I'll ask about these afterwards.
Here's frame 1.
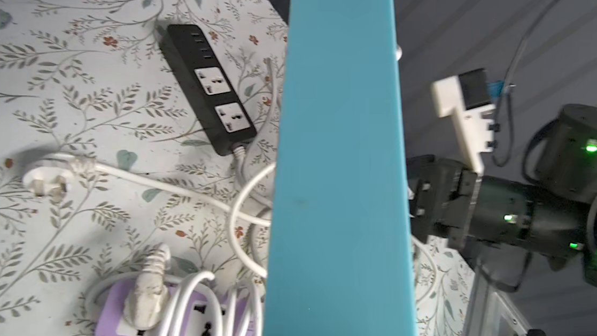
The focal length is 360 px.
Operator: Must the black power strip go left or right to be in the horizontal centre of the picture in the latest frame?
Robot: right
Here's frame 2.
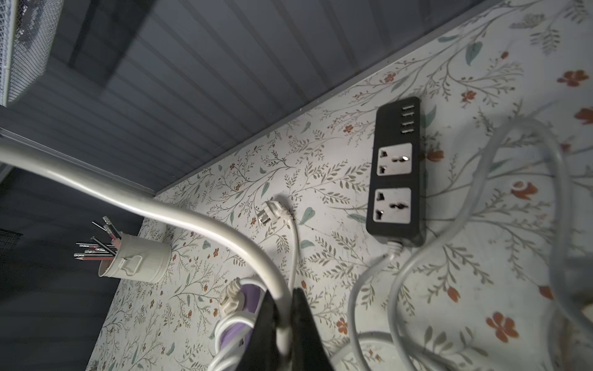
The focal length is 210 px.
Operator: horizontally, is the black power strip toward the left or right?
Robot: right
